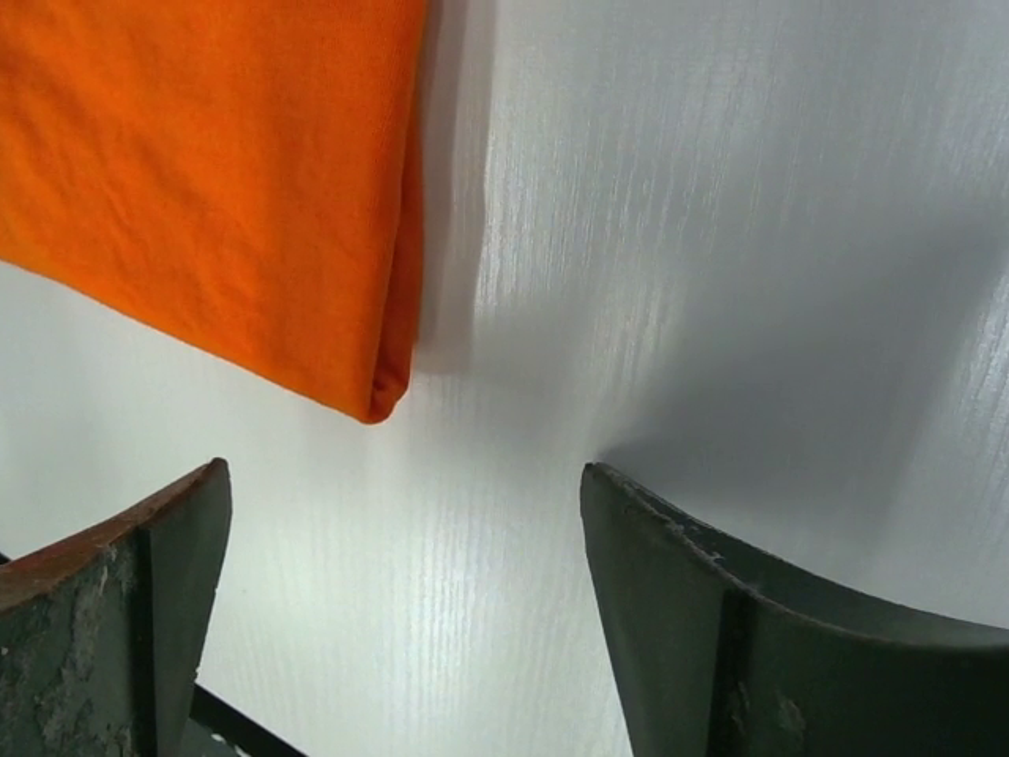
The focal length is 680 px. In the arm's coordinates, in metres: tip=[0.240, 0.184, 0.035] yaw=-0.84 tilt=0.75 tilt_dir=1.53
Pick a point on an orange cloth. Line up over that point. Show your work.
Orange cloth: pixel (160, 149)
Where the gripper would land: (458, 438)
Offset right in the image ≈ -0.079 m
Offset up in the image ≈ 0.065 m
Image right, in the arm's axes = (cos(yaw), sin(yaw)) = (cos(-0.84), sin(-0.84)) = (0.667, -0.745)
Image up, in the arm's axes = (-sin(yaw), cos(yaw)) = (0.745, 0.667)
Move = offset right × image right + offset up × image up = -0.079 × (0.667, -0.745) + 0.065 × (0.745, 0.667) = (-0.004, 0.102) m
Goal = tip + move = (0.240, 0.184) + (-0.004, 0.102) = (0.236, 0.286) m
Distance to move = √((-0.004)² + 0.102²) = 0.102 m
Lined up to begin with (within 0.02 m)? 0.102 ≥ 0.02, so no
